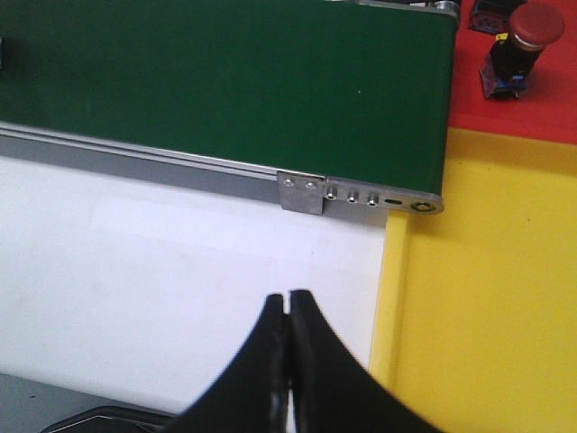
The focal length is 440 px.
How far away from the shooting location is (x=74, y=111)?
32.5cm

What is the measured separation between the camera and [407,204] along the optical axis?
295mm

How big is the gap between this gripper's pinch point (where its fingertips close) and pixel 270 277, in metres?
0.23

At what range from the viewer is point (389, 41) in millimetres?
327

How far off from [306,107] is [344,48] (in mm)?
57

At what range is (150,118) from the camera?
1.045 feet

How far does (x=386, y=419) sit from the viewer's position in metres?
0.06

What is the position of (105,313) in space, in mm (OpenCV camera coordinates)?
(-144, 82, 343)

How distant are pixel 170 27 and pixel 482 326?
0.32 m

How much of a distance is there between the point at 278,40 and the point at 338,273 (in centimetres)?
18.4

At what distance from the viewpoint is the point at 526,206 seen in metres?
0.35

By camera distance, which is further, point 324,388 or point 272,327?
point 272,327

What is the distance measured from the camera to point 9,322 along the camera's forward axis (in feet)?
1.13

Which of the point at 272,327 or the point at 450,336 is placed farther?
the point at 450,336

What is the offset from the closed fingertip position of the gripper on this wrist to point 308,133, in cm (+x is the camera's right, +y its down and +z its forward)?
(1.1, -8.3, 18.9)

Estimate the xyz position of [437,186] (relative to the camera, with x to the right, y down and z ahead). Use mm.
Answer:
(94, -13, 286)

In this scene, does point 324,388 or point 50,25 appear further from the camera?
point 50,25

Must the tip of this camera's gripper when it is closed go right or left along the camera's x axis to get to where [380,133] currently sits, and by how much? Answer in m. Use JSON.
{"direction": "right", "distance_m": 0.060}

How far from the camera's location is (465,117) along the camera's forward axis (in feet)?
1.12

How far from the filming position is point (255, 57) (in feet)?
1.08

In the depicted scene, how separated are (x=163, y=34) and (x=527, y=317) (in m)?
0.34

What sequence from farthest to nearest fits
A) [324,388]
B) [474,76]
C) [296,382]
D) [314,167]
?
[474,76] → [314,167] → [296,382] → [324,388]

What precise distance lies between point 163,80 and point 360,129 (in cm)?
14.9

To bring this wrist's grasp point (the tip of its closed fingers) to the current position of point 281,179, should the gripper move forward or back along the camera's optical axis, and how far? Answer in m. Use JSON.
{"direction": "forward", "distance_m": 0.190}

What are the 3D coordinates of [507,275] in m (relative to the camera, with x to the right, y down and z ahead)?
(0.159, 0.051, 0.329)

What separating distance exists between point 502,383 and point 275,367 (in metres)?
0.28

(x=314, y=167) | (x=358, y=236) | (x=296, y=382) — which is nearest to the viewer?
(x=296, y=382)
